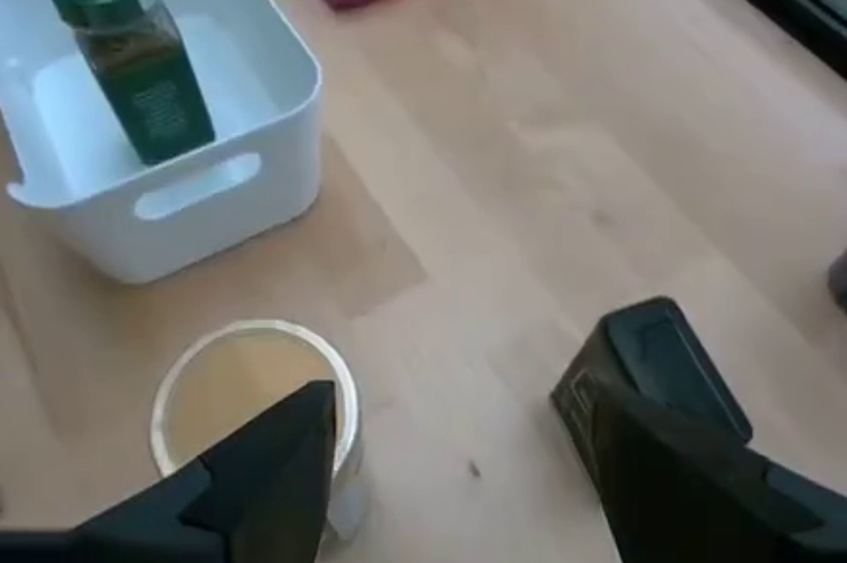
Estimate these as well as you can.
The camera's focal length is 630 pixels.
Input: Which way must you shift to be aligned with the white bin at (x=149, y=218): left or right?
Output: Left.
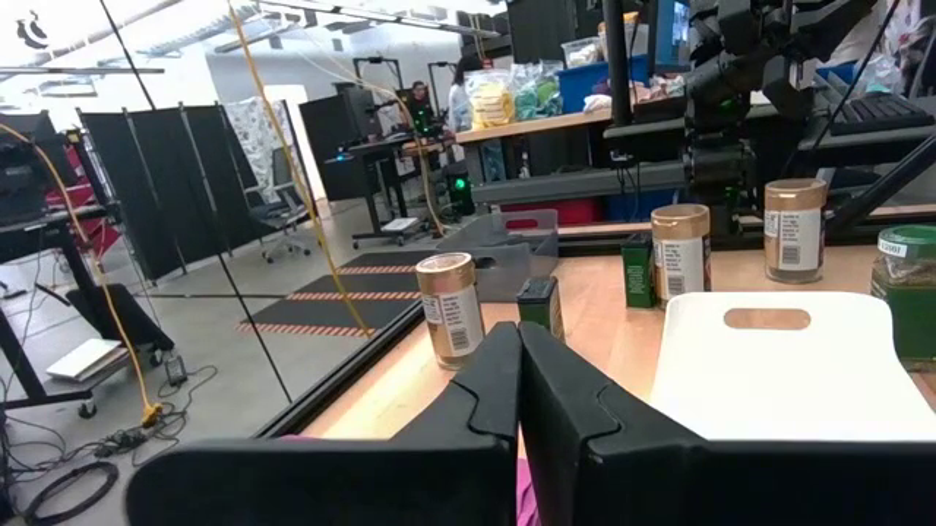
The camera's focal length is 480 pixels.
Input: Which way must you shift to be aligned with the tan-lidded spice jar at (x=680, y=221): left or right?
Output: Right.
